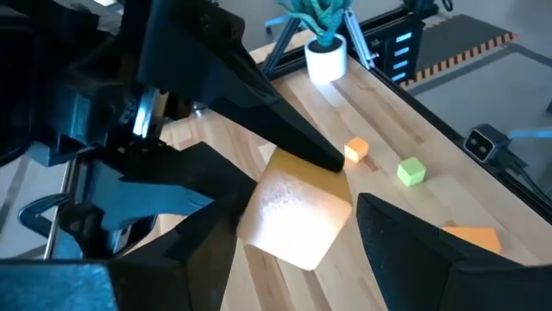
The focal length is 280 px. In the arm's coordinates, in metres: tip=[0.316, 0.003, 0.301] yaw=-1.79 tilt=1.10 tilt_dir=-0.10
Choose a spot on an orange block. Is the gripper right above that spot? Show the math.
Orange block: pixel (357, 146)
Spot straight below the gripper: (303, 206)
Offset right in the picture: about 0.066 m
Offset up in the picture: about 0.290 m
Picture right, in the arm's axes = (cos(yaw), sin(yaw)) = (cos(-1.79), sin(-1.79)) = (-0.217, -0.976)
Picture up, in the arm's axes = (-sin(yaw), cos(yaw)) = (0.976, -0.217)
Move = offset right * picture right + offset up * picture up = 0.066 * (-0.217, -0.976) + 0.290 * (0.976, -0.217) = (0.269, -0.127) m
New position = tip + move = (0.316, 0.003) + (0.269, -0.127) = (0.585, -0.124) m
Distance to move = sqrt(0.269^2 + (-0.127)^2) = 0.297 m
Lined up (within 0.02 m)? 0.297 >= 0.02, so no
